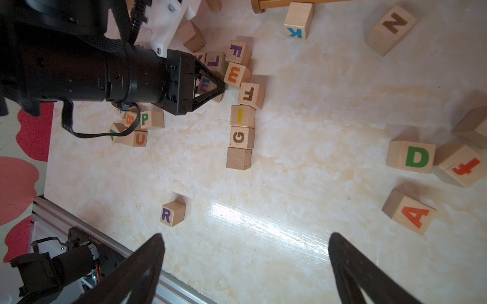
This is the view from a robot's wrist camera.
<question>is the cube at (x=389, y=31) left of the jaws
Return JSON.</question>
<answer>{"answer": false}</answer>
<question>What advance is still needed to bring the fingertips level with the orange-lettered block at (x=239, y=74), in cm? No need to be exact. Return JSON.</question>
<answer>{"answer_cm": 21}</answer>
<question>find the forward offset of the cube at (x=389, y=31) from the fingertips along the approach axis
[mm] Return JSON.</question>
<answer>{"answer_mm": 160}</answer>
